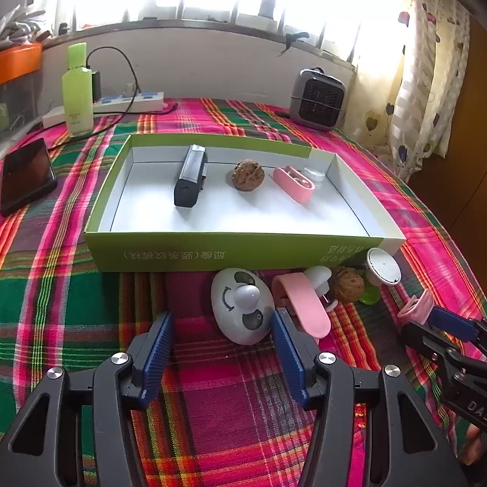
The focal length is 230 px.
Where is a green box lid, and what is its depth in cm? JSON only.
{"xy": [223, 251], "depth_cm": 13.3}
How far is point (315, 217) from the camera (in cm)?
20.3
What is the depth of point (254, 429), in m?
0.092
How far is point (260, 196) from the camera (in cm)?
21.0
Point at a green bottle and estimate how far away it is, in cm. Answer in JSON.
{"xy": [76, 90], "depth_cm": 22.0}
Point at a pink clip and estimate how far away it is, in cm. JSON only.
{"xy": [294, 184], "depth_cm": 20.9}
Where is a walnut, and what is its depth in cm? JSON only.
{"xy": [248, 175], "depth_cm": 19.5}
